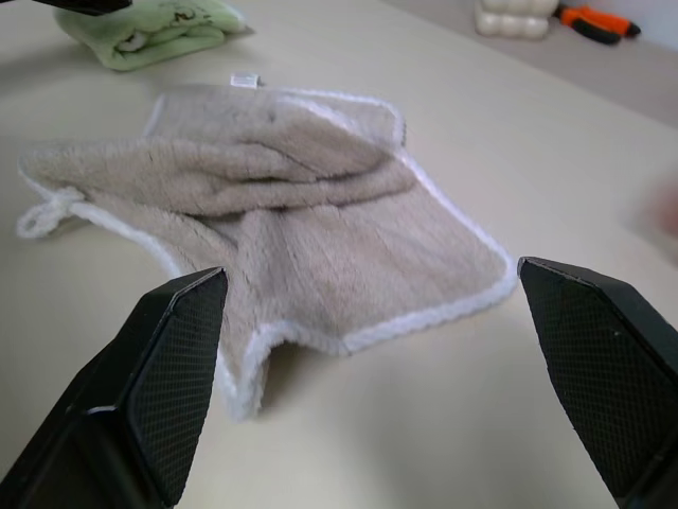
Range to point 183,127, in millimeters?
Around 329 mm.
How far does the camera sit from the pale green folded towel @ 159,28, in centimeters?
I'd estimate 39.9 cm.
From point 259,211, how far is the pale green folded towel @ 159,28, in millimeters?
Around 273 mm.
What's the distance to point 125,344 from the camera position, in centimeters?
About 6.4 cm.
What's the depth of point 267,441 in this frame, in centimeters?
17.4 cm or so.
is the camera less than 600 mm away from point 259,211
Yes.
